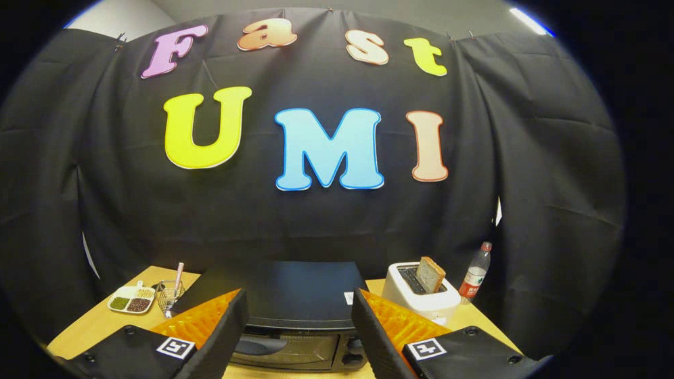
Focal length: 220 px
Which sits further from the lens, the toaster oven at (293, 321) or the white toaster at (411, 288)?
The white toaster.
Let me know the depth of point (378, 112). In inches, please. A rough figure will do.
28 inches.
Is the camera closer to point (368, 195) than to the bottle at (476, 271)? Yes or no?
No.
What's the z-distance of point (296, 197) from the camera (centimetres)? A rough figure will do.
67 centimetres.
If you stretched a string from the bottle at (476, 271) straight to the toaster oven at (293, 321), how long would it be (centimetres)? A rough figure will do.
52 centimetres.
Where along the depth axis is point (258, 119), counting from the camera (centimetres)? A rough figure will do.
64 centimetres.
